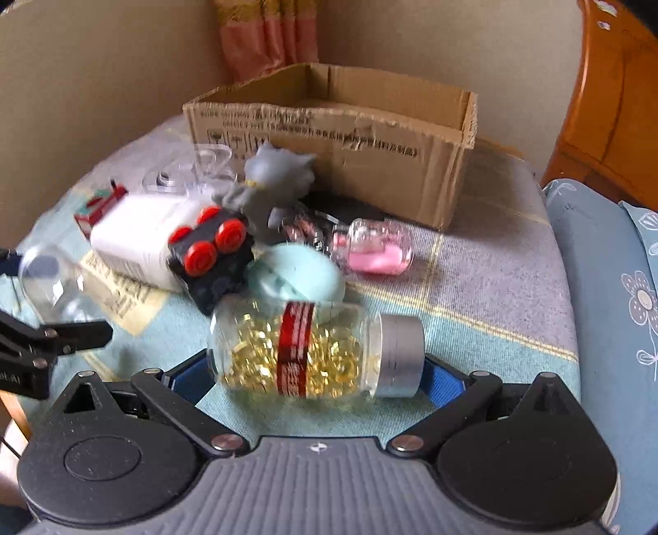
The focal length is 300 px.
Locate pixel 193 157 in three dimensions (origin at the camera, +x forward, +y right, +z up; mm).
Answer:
(317, -146, 147)

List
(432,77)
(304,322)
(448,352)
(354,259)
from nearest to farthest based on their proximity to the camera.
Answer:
(304,322)
(448,352)
(354,259)
(432,77)

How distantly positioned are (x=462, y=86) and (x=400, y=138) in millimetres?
773

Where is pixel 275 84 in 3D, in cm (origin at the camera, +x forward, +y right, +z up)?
(33.9, -5.6, 25.9)

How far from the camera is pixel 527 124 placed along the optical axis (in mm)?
647

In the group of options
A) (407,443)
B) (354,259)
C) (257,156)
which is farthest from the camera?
(257,156)

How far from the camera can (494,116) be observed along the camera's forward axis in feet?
2.270

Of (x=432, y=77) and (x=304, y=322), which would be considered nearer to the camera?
(x=304, y=322)

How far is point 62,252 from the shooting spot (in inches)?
8.65

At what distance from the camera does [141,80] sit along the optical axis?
48.3cm

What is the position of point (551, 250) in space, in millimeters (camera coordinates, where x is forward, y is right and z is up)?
(219, 213, 30)

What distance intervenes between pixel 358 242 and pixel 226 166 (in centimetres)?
16.4

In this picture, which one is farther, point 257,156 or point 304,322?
point 257,156

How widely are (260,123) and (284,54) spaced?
58.8 centimetres

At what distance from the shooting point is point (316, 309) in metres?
0.130

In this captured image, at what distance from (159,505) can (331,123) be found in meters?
0.222

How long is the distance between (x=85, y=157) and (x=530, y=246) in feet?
2.444

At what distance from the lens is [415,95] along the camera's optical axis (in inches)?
13.77

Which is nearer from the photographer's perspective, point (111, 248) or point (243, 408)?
point (243, 408)

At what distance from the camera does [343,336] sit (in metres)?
0.124

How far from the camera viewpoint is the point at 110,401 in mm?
64

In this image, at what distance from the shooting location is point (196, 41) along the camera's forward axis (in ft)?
1.764

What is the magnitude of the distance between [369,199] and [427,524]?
8.76 inches
